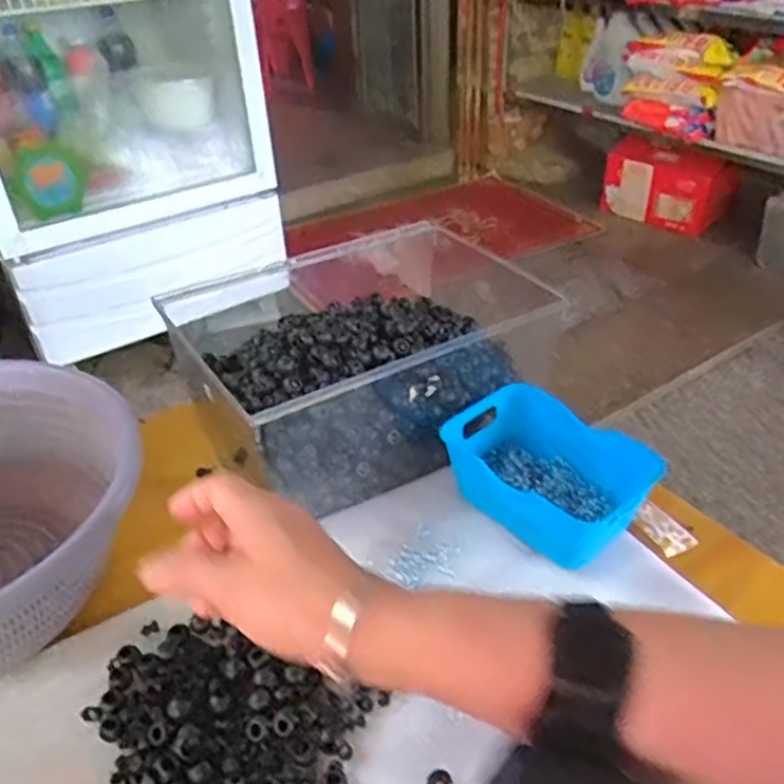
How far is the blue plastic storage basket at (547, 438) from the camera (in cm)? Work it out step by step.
Edges: (462, 411), (627, 527)
True size ≈ 15.8 cm
Size in pixels = √((627 - 462)² + (527 - 411)²) = 202 px
Focal length ≈ 730 px
Distance = focal length · true size / size in pixels = 730 · 15.8 / 202 = 57.1 cm
